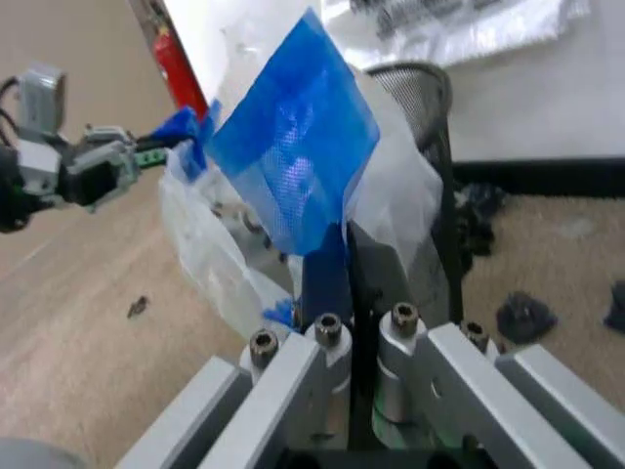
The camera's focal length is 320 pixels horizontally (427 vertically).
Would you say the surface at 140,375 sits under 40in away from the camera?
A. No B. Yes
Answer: B.
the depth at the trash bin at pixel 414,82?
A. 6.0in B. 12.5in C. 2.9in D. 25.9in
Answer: B.
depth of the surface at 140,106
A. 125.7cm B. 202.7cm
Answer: B.
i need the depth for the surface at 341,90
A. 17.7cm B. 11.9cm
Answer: B.
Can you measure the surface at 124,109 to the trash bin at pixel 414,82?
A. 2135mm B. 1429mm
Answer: A.
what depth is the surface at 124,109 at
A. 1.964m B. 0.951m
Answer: A.
